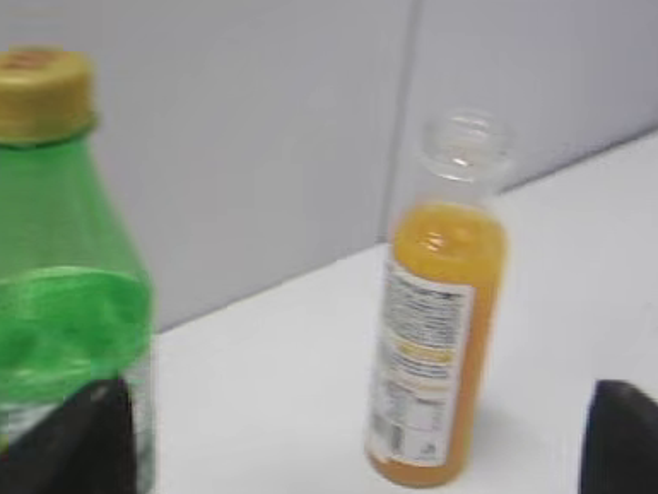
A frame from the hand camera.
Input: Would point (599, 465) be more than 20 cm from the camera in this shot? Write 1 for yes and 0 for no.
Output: 0
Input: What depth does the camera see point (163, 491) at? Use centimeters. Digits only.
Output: 39.5
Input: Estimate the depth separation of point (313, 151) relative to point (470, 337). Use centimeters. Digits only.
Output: 14.9
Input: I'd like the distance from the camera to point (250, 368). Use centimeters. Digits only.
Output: 47.4
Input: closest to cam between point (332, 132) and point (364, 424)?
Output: point (364, 424)
